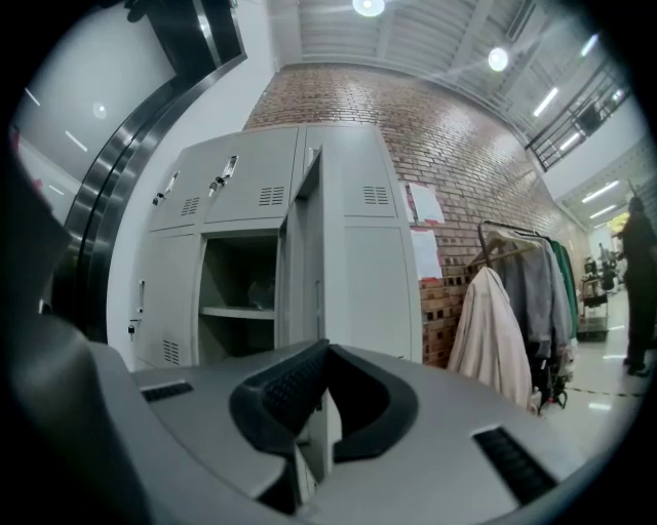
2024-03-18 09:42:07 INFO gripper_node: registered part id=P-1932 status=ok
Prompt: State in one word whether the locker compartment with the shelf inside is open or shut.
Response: Open

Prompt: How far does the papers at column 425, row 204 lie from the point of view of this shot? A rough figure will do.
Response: 35 inches.

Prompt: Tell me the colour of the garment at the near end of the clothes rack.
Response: Pale pinkish beige

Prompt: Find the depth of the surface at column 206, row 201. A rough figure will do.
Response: 15 inches.

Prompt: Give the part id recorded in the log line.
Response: P-1932

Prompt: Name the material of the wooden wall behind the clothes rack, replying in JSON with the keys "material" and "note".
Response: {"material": "brick", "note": "The wall behind the clothes rack is brick, not wooden."}

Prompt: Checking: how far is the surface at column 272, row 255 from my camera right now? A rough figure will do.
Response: 22 inches.

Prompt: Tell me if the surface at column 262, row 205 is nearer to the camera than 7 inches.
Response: No.

